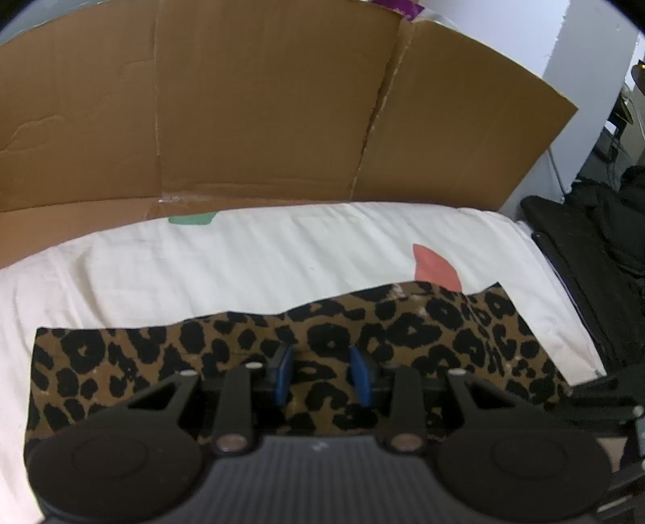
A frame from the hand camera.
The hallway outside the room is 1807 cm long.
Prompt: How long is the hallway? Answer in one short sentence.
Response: The hallway is 1807 cm long.

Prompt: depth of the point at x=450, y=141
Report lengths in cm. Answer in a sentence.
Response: It's about 26.4 cm away.

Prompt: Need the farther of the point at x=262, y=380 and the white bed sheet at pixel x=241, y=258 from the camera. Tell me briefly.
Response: Probably the white bed sheet at pixel x=241, y=258.

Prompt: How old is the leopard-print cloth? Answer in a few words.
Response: Can't tell from the photo.

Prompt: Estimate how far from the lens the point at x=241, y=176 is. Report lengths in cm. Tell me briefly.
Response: Looks like 25.8 cm.

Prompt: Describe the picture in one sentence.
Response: A black gripper is at a piece of leopard-print cloth lying on a white sheet, with brown cardboard behind it.

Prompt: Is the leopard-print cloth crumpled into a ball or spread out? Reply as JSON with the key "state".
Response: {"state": "spread out"}

